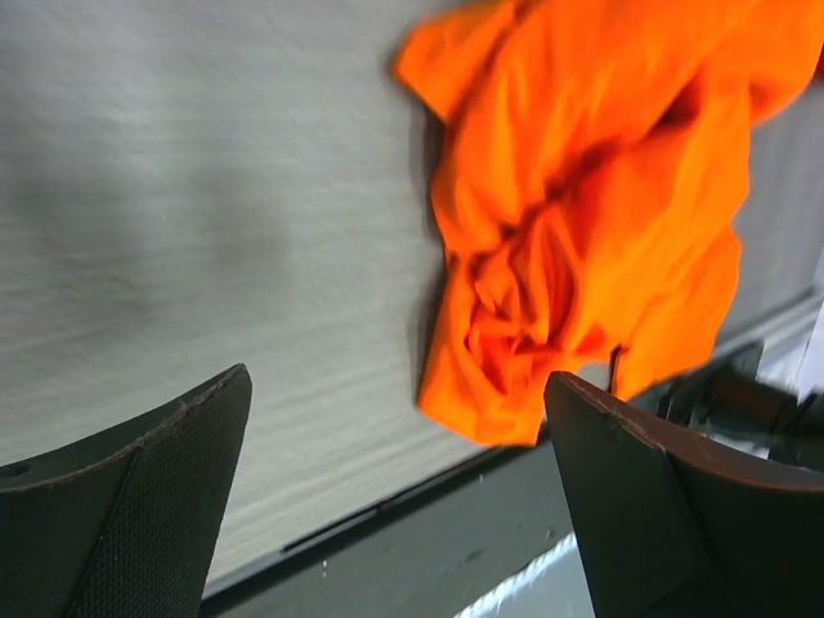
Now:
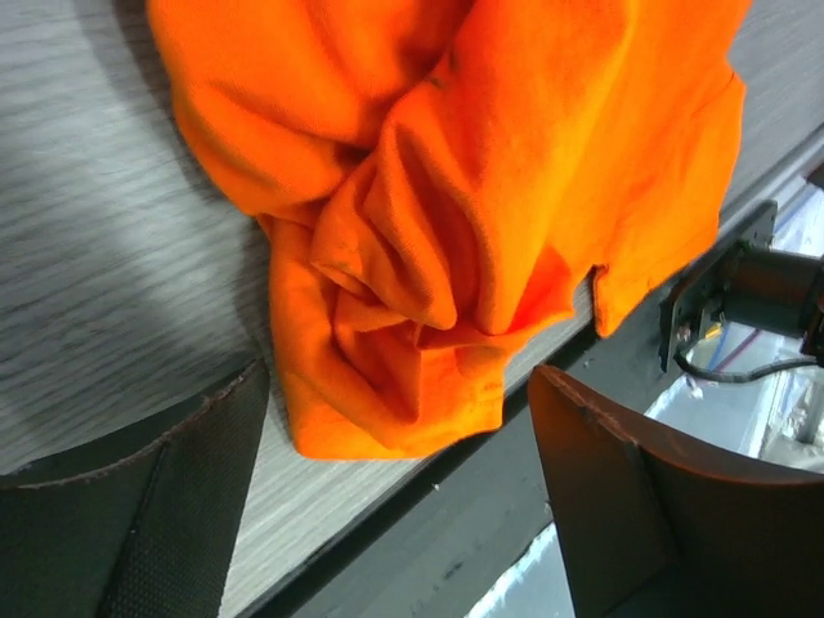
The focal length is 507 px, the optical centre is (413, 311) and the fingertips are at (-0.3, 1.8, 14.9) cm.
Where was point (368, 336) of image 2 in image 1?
[486, 340]
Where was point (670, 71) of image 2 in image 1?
[691, 224]
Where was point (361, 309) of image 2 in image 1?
[490, 320]
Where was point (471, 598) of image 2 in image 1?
[478, 590]
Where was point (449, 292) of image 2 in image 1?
[548, 321]
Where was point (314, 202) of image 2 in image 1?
[483, 255]
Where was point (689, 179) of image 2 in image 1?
[694, 303]
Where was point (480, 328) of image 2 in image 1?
[558, 348]
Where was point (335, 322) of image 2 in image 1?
[472, 326]
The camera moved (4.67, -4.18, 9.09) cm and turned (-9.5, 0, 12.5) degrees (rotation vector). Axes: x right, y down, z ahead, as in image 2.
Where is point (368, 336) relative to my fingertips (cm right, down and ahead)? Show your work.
In image 1: (486, 340)
Lens distortion: small
Without the rotation = (486, 340) rotated by (9.5, 0, -12.5) degrees = (482, 240)
Parallax in x = 482 - 368 = 114 px
Pixels from centre = 482 - 413 = 69 px
Depth = (focal length · move right - pixels from centre · move ahead) / parallax = (507 · 4.67 - 69 · 9.09) / 114 = (2367.69 - 627.21) / 114 = 1740.48 / 114 = 15.3 cm
Right of the camera = (x - centre x) · depth / focal length = (368 - 413) · 15.3 / 507 = -1.4 cm
Down from the camera = (y - centre y) · depth / focal length = (336 - 311) · 15.3 / 507 = 0.8 cm
Offset = (right, down, depth) - fingertips = (-1.4, 0.8, 15.3) - (-0.3, 1.8, 14.9) = (-1.1, -1.0, 0.4) cm
Would the fingertips close on that exact spot? maybe
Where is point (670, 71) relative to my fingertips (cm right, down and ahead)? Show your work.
In image 1: (691, 224)
Lens distortion: small
Without the rotation = (691, 224) rotated by (9.5, 0, -12.5) degrees = (670, 72)
Parallax in y = 72 - 71 = 1 px, too small to triangulate
Depth ≈ 19.4 cm
Right of the camera ≈ 10.0 cm
Down from the camera ≈ -9.3 cm
Offset = (right, down, depth) - fingertips = (10.0, -9.3, 19.4) - (-0.3, 1.8, 14.9) = (10.3, -11.1, 4.5) cm
Would the fingertips close on that exact spot? no
